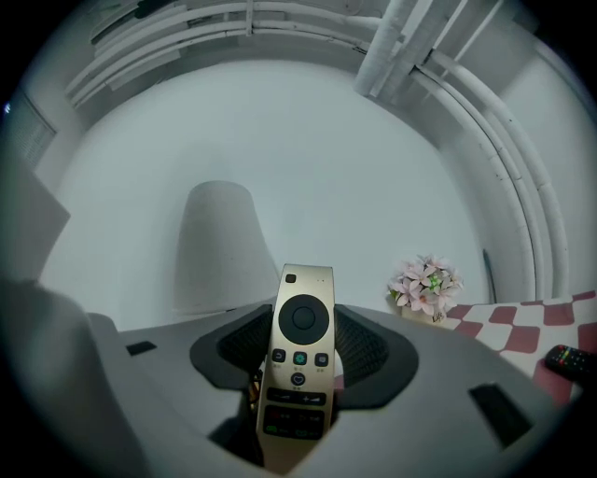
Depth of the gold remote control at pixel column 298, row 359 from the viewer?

Approximately 7.9 cm.

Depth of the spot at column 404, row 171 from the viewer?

Approximately 48.5 cm.

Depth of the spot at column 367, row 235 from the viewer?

Approximately 37.3 cm.

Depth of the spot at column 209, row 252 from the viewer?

Approximately 14.6 cm.

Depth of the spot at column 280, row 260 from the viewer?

Approximately 31.9 cm.

